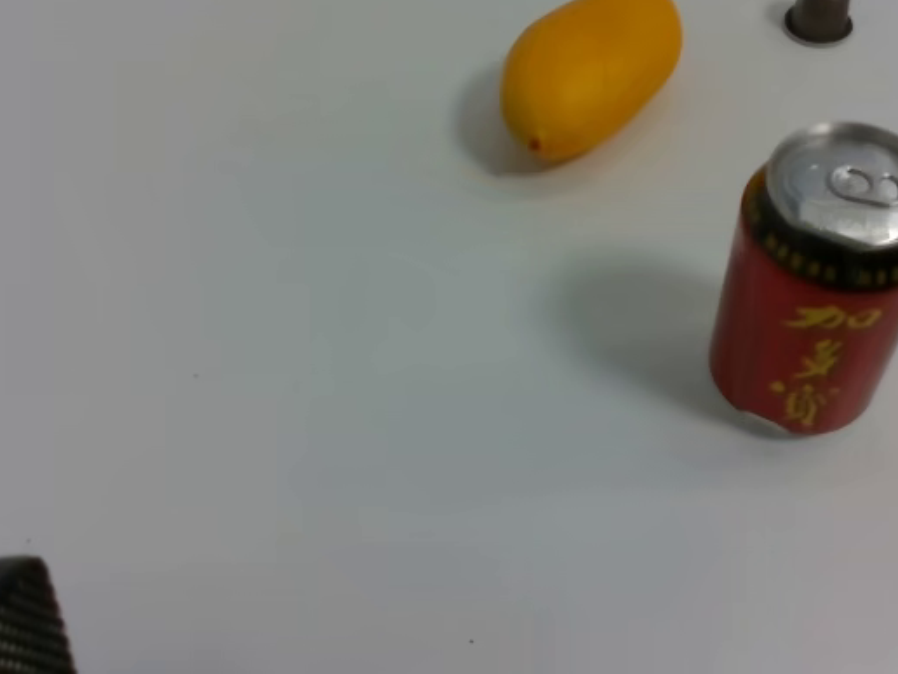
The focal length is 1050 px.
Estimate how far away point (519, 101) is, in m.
0.481
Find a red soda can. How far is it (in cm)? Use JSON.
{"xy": [829, 283], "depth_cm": 33.5}
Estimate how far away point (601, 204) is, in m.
0.493
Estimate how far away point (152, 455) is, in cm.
41.1
